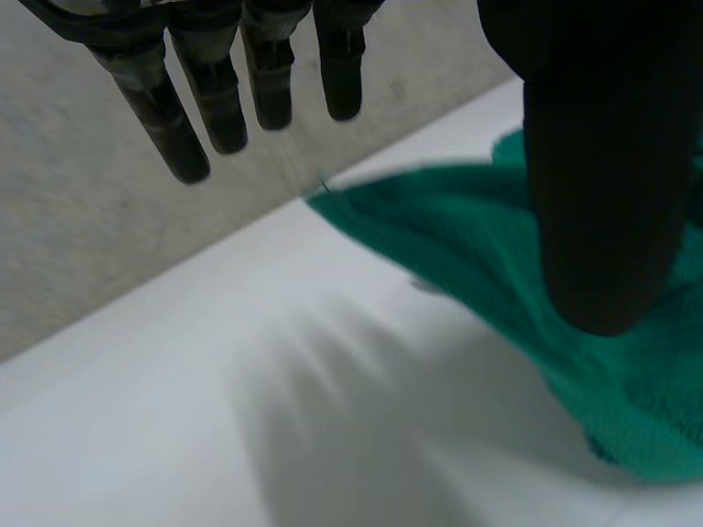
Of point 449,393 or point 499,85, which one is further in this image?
point 499,85

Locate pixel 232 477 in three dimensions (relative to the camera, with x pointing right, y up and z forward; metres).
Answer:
(-0.060, -0.104, 0.212)

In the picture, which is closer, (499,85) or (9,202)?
(9,202)

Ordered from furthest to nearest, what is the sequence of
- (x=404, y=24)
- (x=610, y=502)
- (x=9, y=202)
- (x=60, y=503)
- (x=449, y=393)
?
(x=404, y=24) → (x=9, y=202) → (x=60, y=503) → (x=449, y=393) → (x=610, y=502)

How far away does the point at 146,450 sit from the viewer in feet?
0.84

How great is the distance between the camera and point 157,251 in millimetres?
570

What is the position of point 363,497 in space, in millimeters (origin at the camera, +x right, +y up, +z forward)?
(4, -95, 175)

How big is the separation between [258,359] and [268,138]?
0.39 meters

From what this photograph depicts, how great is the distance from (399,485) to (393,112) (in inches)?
23.28

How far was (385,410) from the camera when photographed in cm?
21.2

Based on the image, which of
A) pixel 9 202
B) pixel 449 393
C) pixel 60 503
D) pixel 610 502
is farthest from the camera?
pixel 9 202

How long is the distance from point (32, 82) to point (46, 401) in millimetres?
342

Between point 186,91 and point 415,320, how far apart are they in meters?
0.44

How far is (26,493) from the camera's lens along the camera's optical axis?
0.893 feet

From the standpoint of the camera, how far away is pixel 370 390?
226 millimetres

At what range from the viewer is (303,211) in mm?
551

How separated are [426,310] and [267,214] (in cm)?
39.7

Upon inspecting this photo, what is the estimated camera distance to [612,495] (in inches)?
5.66

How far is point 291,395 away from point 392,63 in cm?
55.6

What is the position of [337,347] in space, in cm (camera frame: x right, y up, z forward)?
(-0.9, -5.0, 26.9)

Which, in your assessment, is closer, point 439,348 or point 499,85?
point 439,348

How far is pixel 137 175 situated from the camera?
1.757ft

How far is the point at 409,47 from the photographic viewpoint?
2.121 feet
